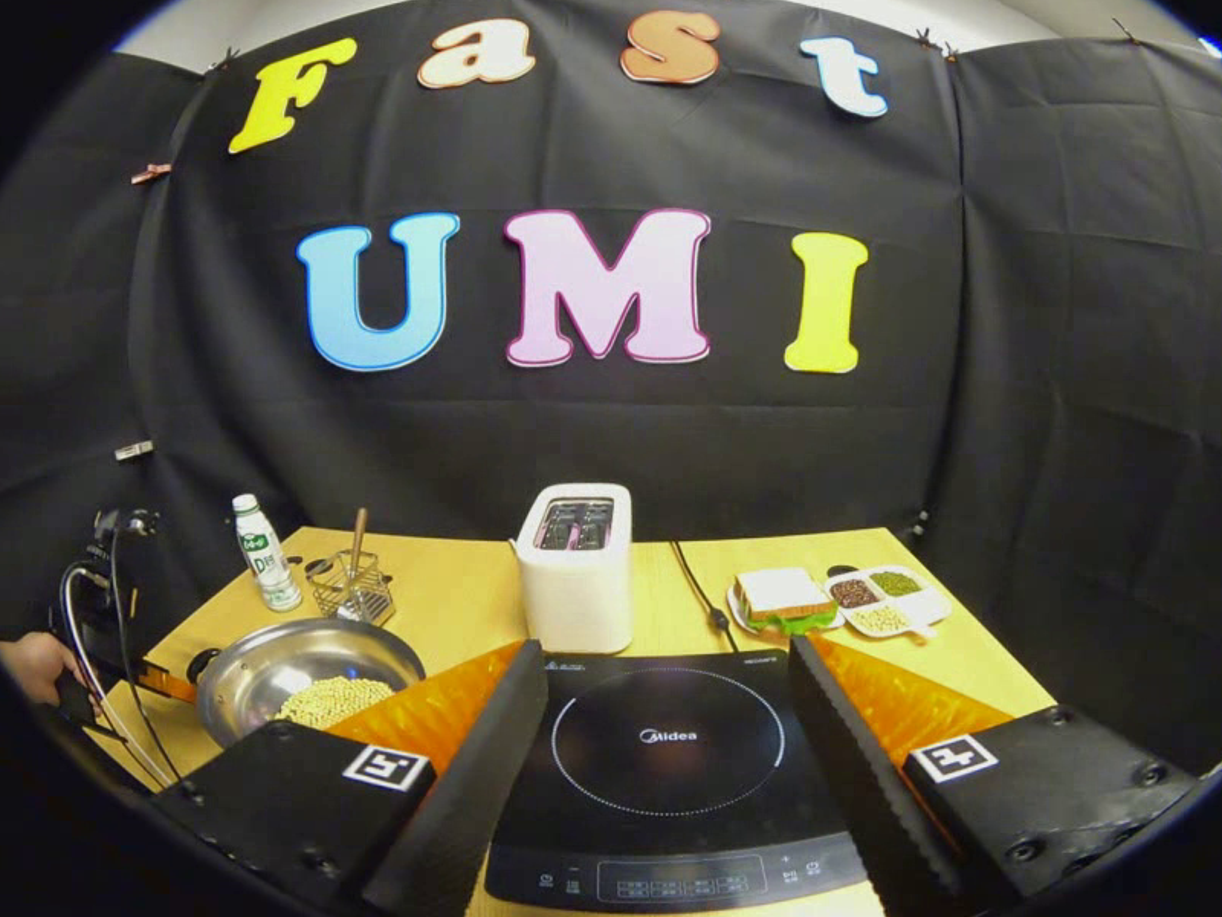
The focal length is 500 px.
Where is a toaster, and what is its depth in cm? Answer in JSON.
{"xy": [575, 567], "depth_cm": 50.3}
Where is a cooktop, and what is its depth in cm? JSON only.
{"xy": [666, 769], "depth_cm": 31.2}
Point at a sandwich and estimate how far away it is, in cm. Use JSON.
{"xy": [784, 598], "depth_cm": 59.2}
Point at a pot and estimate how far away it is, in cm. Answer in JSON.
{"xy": [307, 670], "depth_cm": 39.3}
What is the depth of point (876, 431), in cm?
101.7
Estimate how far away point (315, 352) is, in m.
0.772
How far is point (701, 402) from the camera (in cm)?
94.8
